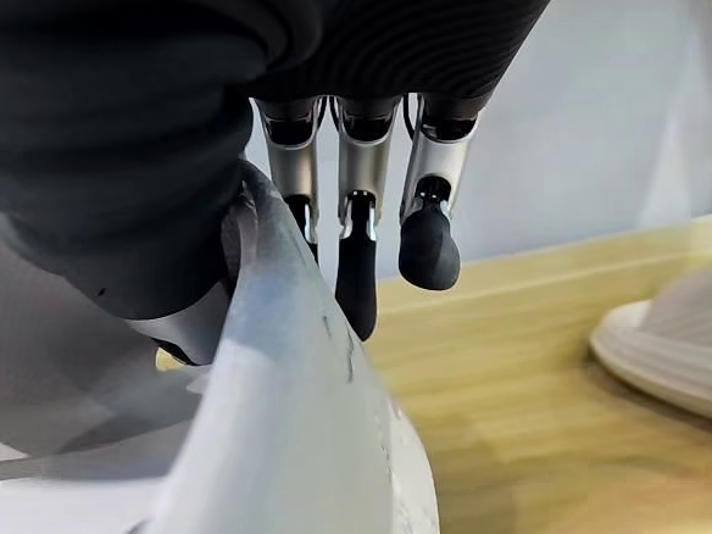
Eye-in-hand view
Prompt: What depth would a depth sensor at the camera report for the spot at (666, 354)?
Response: Approximately 21.9 centimeters.

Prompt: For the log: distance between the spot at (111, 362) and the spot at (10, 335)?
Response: Around 3.5 centimeters, point to point.

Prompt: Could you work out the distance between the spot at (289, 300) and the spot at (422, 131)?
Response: I get 9.0 centimeters.

